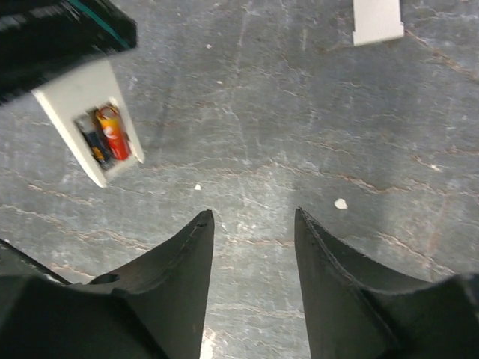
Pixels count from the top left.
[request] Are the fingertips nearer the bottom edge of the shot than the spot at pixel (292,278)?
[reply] No.
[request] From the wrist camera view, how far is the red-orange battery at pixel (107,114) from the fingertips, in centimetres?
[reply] Roughly 9.7 centimetres.
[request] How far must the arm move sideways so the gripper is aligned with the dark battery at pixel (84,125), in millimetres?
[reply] Left 87 millimetres.
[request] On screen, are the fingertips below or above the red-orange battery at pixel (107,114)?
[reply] Below.
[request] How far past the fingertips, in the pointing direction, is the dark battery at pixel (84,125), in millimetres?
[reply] Roughly 46 millimetres.
